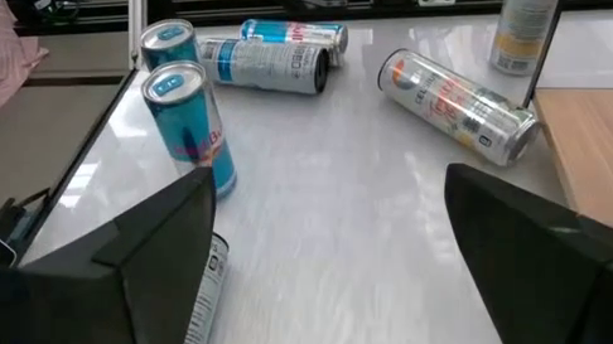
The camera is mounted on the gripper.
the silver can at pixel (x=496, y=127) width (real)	2.2 inches
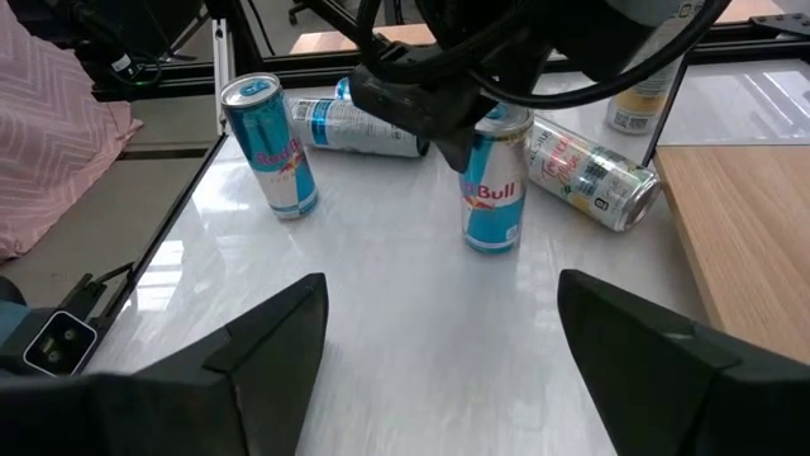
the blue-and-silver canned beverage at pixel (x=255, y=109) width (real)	1.9 inches
